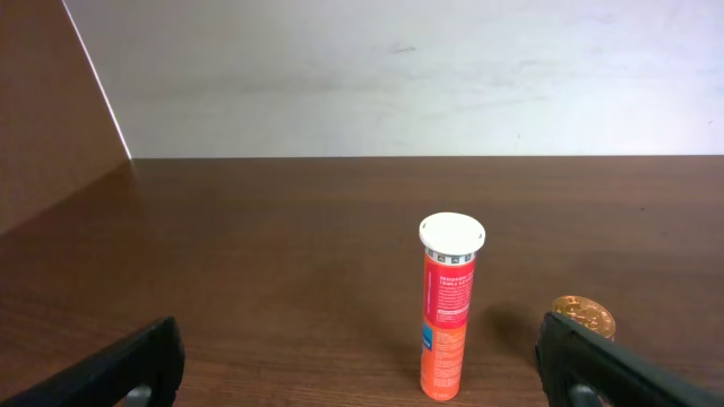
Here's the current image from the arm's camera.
camera depth of point (x=687, y=217): 42.1 cm
estimated 3D distance, point (x=437, y=291) to point (x=433, y=363): 6.6 cm
point (x=356, y=304) camera range: 34.0 cm
camera-to-point (x=433, y=363) distance: 22.9 cm
